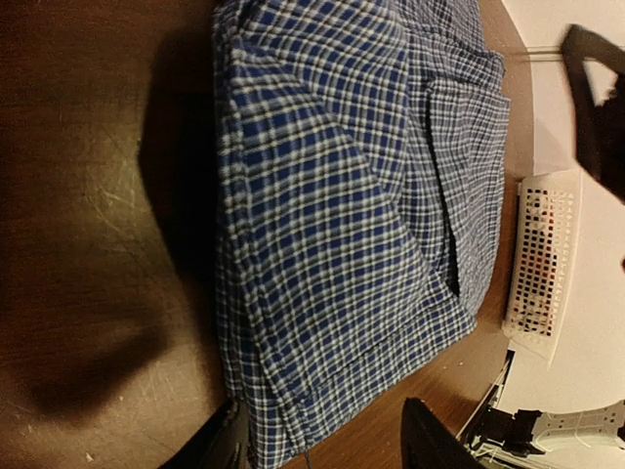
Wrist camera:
In this picture, how far from the camera is the surface at [47, 314] in millimetres? 72 mm
i need the depth for the surface at [413, 265]
I need it in millimetres. 136 mm
Determine whether the surface at [301, 181] or the surface at [345, 317] is closer to the camera. The surface at [301, 181]
Identify the one closer to the camera: the surface at [328, 177] or the surface at [477, 409]. The surface at [328, 177]
What depth would a depth sensor at the camera report for the surface at [327, 352] in millimetres? 116 mm
